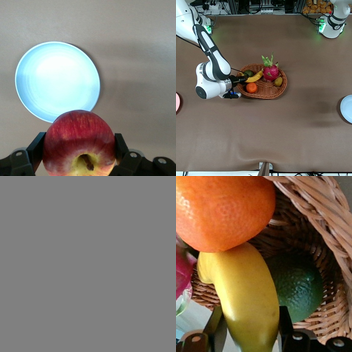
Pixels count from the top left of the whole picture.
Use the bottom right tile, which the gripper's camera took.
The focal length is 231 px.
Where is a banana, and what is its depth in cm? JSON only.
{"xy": [247, 302], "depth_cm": 13.2}
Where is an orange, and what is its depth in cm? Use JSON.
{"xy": [217, 197], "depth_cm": 12.7}
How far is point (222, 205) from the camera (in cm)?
12.8
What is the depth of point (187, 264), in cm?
25.9
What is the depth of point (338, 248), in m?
0.115
